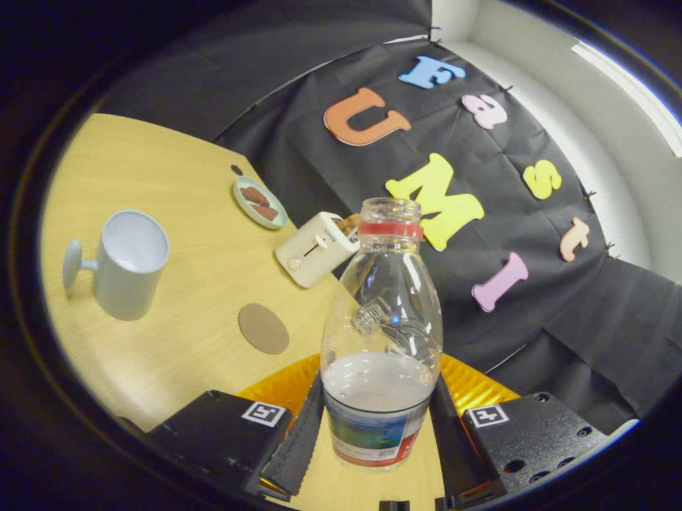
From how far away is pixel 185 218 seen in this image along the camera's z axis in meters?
0.38

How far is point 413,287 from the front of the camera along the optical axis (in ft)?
0.31

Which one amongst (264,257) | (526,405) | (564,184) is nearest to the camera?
(526,405)

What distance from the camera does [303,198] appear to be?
0.84 metres

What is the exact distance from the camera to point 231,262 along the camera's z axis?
1.398 feet

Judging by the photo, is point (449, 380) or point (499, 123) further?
point (499, 123)

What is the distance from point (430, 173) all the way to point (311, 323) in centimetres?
73.6

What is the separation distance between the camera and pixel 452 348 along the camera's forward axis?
2.771ft

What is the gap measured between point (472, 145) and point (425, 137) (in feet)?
0.70

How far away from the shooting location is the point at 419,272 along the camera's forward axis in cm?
9.9

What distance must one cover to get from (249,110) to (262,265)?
2.899ft

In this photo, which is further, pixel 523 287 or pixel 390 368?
pixel 523 287

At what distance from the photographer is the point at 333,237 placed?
0.50 m

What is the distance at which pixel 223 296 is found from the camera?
1.141 feet

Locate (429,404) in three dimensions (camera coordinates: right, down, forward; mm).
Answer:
(42, 90, 91)

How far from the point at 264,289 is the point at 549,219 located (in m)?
1.18

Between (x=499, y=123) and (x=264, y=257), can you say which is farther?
(x=499, y=123)

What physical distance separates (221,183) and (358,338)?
0.69 m

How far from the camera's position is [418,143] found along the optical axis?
2.605 feet

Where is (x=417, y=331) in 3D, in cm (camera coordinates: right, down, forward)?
(3.1, 3.6, 8.9)

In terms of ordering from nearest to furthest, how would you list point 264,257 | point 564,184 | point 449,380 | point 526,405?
point 526,405 → point 449,380 → point 264,257 → point 564,184

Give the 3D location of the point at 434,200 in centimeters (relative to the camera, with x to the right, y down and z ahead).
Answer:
(34.4, -24.3, 80.5)

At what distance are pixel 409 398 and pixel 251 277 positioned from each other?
1.375 feet
